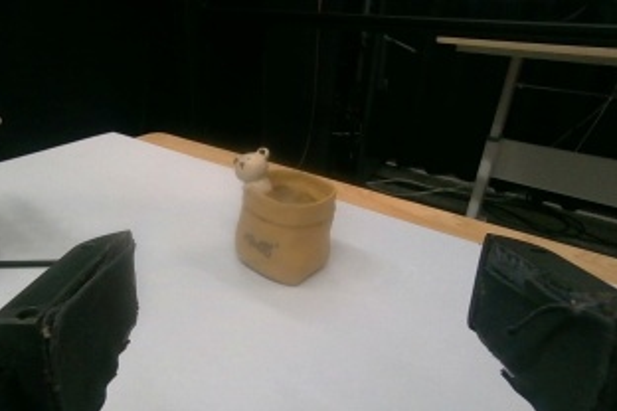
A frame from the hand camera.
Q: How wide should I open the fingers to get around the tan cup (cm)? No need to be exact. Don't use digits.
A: Eight centimetres
